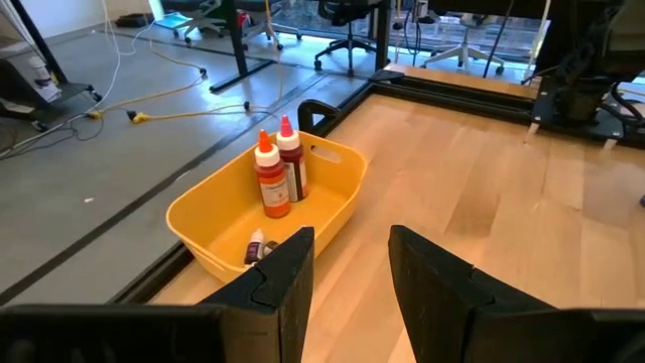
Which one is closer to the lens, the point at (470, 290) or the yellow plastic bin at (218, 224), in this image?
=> Pretty sure it's the point at (470, 290).
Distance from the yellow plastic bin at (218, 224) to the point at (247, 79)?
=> Around 286.2 centimeters, point to point.
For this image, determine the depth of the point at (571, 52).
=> I'd say 50.3 centimeters.
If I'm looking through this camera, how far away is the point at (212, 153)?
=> About 210.2 centimeters.
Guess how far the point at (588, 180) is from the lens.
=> 45.1 centimeters from the camera.
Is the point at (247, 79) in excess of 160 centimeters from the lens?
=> Yes
